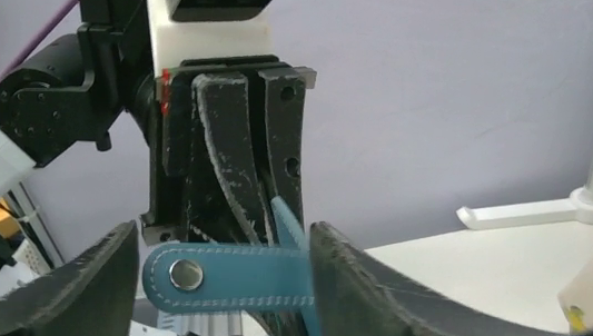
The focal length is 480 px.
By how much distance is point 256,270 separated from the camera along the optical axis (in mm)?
141

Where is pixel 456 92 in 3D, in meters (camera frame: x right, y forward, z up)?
(0.218, 0.706, 0.104)

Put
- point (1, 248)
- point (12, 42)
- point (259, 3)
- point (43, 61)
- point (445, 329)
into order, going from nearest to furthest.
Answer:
point (445, 329)
point (259, 3)
point (43, 61)
point (1, 248)
point (12, 42)

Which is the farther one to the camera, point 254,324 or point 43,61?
point 254,324

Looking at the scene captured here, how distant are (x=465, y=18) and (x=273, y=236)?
548 millimetres

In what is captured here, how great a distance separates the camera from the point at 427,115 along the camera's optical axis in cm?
71.7

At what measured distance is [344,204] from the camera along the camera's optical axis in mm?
779

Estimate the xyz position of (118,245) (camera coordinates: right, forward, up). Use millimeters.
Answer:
(-45, 116, -19)

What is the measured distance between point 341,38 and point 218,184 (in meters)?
0.467

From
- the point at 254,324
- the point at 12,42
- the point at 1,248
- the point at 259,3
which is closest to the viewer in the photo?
the point at 259,3

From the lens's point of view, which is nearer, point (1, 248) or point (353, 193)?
point (1, 248)

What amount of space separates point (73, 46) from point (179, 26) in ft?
0.445

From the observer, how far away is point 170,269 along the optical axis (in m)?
0.130

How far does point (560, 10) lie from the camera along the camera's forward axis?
665 millimetres

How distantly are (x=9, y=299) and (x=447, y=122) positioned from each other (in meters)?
0.706

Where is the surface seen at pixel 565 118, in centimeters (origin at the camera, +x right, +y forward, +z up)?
(38.2, 75.1, 7.1)

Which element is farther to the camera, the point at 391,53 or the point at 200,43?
the point at 391,53

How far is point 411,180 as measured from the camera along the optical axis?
772 mm

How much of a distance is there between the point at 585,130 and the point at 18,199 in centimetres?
84.3

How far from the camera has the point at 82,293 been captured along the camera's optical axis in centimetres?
8.6

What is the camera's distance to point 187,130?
8.07 inches

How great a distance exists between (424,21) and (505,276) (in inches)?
14.13

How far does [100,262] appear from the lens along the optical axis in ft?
0.332
